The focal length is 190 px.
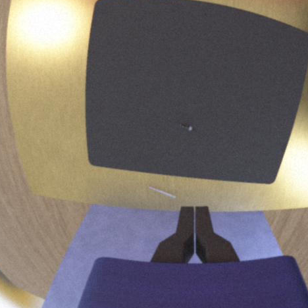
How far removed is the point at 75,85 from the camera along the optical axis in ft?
1.118

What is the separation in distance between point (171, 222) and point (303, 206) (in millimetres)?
551

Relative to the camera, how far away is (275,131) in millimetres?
313

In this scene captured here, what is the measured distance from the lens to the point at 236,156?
1.145 ft

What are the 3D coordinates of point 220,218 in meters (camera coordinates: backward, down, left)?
(-0.794, 0.296, -0.289)

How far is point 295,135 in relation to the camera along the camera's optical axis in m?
0.311

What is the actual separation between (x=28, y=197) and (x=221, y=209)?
191.4 cm

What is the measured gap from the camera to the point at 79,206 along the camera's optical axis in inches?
60.81

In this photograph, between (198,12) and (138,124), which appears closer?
(198,12)

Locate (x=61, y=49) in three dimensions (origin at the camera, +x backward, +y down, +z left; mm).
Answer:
(-315, -199, 194)

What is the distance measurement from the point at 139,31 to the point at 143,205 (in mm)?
360

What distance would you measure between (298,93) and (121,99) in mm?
333

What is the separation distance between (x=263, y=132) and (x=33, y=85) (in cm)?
49.2

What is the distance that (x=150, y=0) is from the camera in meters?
0.256

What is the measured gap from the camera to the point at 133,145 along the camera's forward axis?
372 mm

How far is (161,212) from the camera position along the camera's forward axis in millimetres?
865

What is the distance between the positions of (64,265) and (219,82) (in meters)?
0.761

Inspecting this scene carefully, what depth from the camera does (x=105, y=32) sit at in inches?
11.40

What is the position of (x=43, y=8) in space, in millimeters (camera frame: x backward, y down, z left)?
(-281, -294, 256)
